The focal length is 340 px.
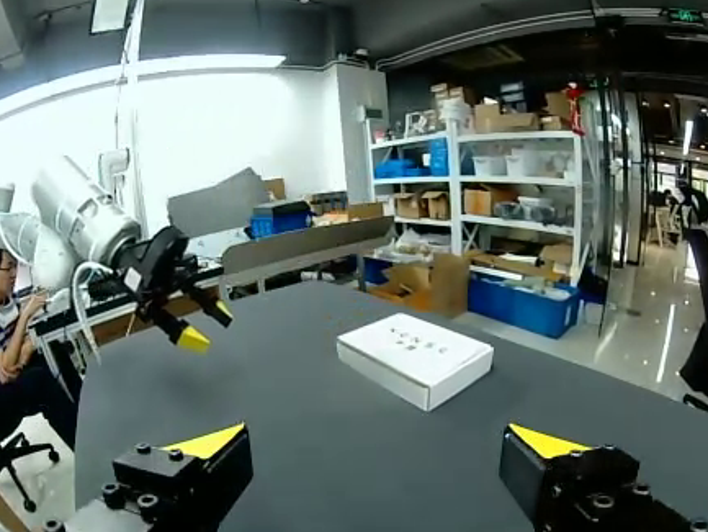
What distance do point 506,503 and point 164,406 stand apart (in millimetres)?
472

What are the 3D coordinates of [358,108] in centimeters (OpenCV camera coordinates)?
(2.9, -186.1, 377.7)

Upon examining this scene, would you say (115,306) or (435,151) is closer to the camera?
(115,306)

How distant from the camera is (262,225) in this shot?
2.499 meters

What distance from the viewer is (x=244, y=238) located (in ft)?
9.355

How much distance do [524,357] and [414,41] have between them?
12.599ft

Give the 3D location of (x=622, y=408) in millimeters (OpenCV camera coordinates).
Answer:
(342, 170, 312)

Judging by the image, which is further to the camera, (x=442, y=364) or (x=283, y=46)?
(x=283, y=46)

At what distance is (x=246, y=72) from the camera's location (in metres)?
3.232

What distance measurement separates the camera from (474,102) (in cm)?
314.2

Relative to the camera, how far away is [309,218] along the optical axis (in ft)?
8.371

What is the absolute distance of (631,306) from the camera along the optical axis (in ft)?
7.486

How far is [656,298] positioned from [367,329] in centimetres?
339.3

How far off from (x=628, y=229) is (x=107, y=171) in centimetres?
521.3

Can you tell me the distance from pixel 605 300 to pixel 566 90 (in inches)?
60.29

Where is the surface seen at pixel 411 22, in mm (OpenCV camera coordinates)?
(507, -2506, 2827)

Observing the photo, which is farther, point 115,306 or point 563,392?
point 115,306

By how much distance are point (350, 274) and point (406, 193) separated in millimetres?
1028

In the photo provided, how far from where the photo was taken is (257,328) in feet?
2.331

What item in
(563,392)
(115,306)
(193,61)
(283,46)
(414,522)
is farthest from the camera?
(283,46)

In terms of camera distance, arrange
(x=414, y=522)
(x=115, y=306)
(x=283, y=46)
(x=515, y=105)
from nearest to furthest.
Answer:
(x=414, y=522) → (x=115, y=306) → (x=515, y=105) → (x=283, y=46)

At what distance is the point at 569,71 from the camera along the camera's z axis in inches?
119.36

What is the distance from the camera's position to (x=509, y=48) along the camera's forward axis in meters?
3.107
